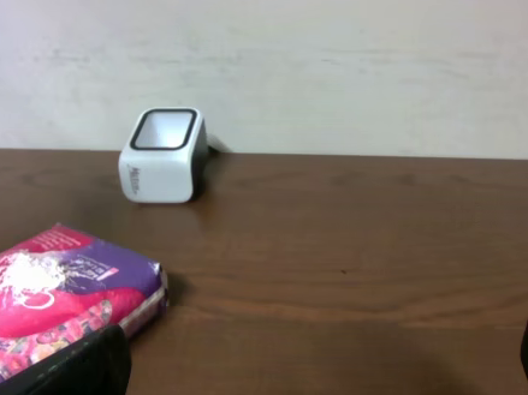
1. How much lateral travel brings the tool tip in line with the small white box-shaped barcode scanner at (161, 161)? (Unit: m) Positive means right.
-0.186
2. lateral offset of the pink-purple package at (65, 285) from the gripper fingers? (Unit: m) Use signs: + is right.
-0.174
3. What is the forward (approach-axis) distance from the jaw tips to the pink-purple package at (65, 285)? (Unit: m)
0.149
